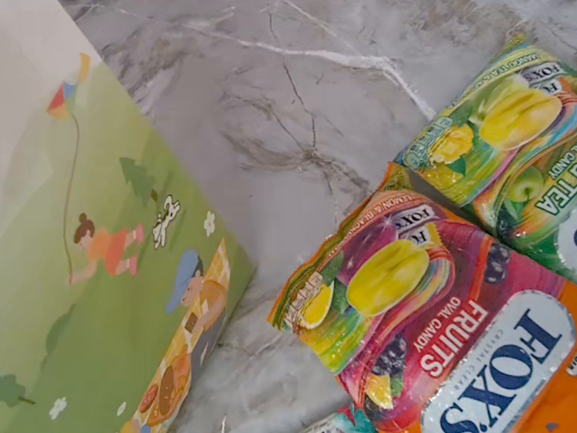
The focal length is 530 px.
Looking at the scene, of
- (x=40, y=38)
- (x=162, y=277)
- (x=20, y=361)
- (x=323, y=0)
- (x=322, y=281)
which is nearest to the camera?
(x=40, y=38)

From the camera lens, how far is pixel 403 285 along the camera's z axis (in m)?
0.31

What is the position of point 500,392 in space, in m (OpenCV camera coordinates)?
(0.105, 0.081, 0.286)

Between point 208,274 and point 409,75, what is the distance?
22.6cm

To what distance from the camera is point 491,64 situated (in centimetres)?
37.3

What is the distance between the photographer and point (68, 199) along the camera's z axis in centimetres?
20.0

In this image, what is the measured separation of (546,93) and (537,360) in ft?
0.52

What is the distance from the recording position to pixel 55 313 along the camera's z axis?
212 mm

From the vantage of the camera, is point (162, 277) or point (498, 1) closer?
point (162, 277)

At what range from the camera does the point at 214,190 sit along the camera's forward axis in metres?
0.42

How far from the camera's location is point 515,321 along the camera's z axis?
29.2cm

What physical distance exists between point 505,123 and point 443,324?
0.13 m

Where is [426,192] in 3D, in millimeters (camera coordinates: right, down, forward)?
(88, -16, 353)

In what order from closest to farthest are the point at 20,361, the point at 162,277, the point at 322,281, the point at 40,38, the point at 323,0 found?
1. the point at 40,38
2. the point at 20,361
3. the point at 162,277
4. the point at 322,281
5. the point at 323,0

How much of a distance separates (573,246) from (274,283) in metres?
0.18

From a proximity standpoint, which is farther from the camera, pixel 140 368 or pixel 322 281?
pixel 322 281

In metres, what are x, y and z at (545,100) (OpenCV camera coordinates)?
(0.160, -0.069, 0.345)

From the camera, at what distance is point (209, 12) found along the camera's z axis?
0.52 meters

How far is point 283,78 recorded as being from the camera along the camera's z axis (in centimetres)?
45.5

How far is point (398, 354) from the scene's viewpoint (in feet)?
0.98

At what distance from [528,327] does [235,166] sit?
0.23 metres

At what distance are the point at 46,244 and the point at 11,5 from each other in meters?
0.08

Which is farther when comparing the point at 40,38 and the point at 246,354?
the point at 246,354
